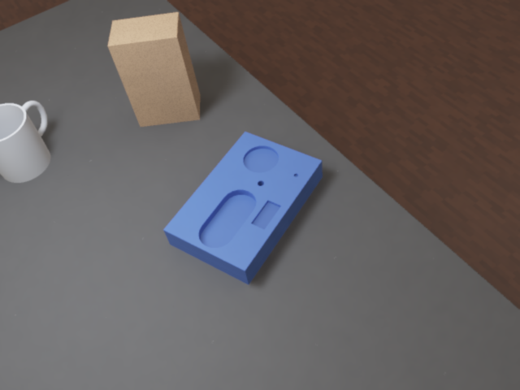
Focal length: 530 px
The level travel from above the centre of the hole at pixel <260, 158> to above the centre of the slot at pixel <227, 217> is 11 cm.
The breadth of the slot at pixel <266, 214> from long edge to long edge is 2 cm.
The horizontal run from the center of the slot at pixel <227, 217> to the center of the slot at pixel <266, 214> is 5 cm.
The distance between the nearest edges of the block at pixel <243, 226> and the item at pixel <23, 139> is 28 cm.
